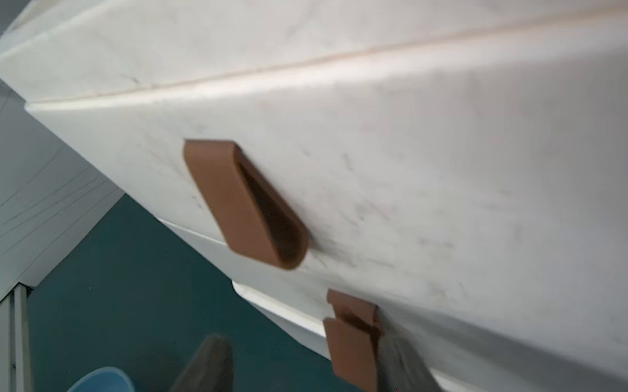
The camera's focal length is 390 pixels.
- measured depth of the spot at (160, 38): 7.3 centimetres
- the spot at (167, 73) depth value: 8.2 centimetres
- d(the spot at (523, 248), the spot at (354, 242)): 3.9 centimetres
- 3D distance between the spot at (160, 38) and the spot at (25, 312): 62.7 centimetres
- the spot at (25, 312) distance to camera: 54.1 centimetres
